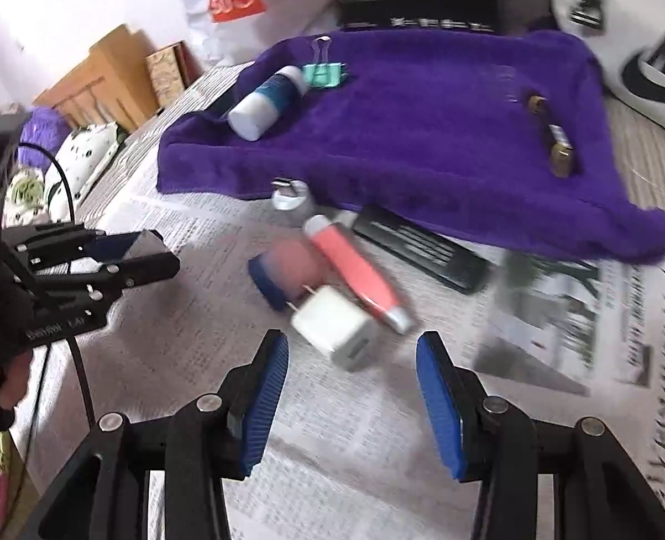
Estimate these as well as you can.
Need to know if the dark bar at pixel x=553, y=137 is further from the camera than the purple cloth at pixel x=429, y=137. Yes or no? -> no
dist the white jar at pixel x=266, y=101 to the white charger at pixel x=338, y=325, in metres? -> 0.210 m
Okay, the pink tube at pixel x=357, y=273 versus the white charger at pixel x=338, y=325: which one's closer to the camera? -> Pretty sure it's the white charger.
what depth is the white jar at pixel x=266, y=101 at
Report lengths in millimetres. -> The camera is 261 mm from the white jar at pixel x=266, y=101.
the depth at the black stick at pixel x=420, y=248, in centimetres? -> I'd say 17.2 cm.
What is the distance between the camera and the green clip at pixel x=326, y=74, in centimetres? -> The depth is 29.1 cm.
